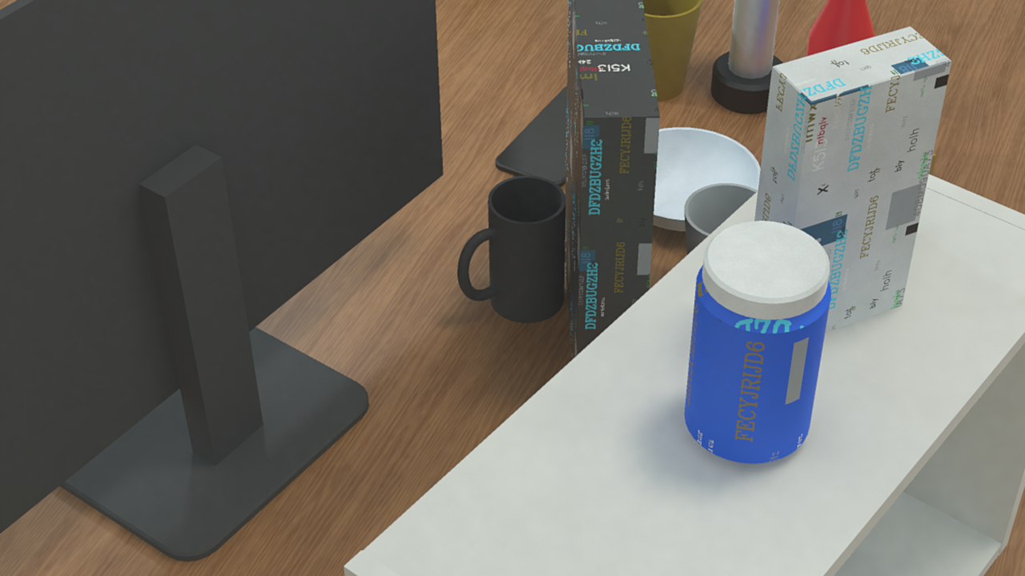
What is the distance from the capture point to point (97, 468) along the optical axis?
1299 millimetres

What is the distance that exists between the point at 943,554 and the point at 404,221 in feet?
1.91

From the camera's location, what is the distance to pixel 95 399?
1.19 metres

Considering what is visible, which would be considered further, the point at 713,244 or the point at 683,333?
the point at 683,333

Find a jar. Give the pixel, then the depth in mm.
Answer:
[757, 341], 846 mm

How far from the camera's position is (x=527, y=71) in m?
1.72

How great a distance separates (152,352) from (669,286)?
41.4 cm

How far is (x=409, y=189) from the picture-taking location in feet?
4.67

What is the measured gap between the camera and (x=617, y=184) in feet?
3.91

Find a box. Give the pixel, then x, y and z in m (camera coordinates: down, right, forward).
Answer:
(855, 161), at (-0.069, 0.188, 0.906)

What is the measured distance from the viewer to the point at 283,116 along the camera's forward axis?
1.24 meters

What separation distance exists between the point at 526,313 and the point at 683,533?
56.3 cm

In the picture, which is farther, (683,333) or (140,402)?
(140,402)

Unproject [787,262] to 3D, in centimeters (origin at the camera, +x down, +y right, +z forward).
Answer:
(-1.3, 14.1, 85.2)

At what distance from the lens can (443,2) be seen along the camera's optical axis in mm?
1819

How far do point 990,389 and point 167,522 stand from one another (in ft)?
2.01

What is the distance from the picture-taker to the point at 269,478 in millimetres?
1290

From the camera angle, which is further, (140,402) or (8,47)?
(140,402)

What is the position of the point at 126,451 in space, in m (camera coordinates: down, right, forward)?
(0.130, -0.305, 1.312)
